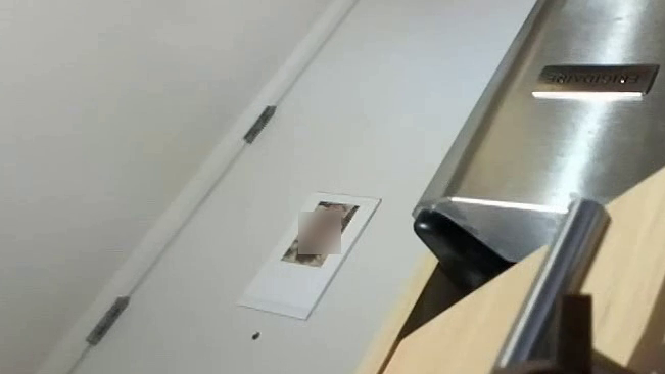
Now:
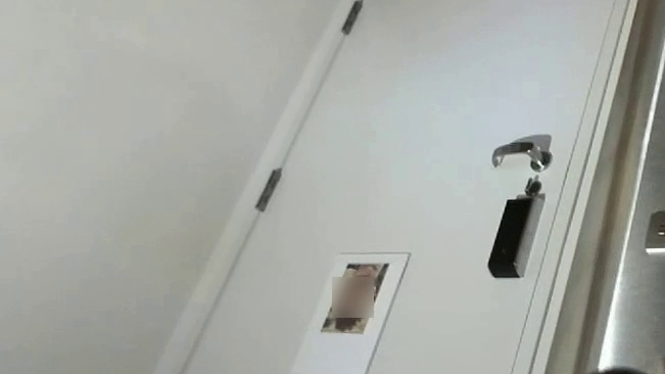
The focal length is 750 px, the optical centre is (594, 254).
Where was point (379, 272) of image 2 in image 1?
[348, 213]
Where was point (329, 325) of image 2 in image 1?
[290, 255]
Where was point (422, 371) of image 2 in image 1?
[370, 308]
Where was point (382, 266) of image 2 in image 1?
[352, 207]
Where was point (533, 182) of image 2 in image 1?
hidden
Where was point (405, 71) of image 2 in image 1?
[412, 33]
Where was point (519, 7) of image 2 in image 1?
out of view
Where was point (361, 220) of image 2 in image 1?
[341, 163]
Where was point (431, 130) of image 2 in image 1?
[425, 90]
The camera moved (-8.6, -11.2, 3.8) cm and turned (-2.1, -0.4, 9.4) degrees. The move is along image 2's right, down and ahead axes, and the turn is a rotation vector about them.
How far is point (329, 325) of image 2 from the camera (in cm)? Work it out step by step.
Same point in image 1: (290, 255)
Lens distortion: small
Corrected for the turn = (290, 255) rotated by (2.1, 0.4, -9.4) degrees = (298, 277)
Parallax in y = 277 − 325 = -48 px
Pixels from centre = 277 − 254 = 23 px
Depth = (focal length × move down − pixels from centre × move ahead) ÷ parallax = (750 × (-11.2) − 23 × 3.8) ÷ (-48) = (-8400 − 87.4) ÷ (-48) = -8487.4 ÷ (-48) = 176.8 cm
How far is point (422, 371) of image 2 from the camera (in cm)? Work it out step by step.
Same point in image 1: (370, 308)
Lens distortion: small
Corrected for the turn = (370, 308) rotated by (2.1, 0.4, -9.4) degrees = (386, 316)
Parallax in y = 316 − 371 = -55 px
Pixels from centre = 316 − 254 = 62 px
Depth = (focal length × move down − pixels from centre × move ahead) ÷ parallax = (750 × (-11.2) − 62 × 3.8) ÷ (-55) = (-8400 − 235.6) ÷ (-55) = -8635.6 ÷ (-55) = 157.0 cm
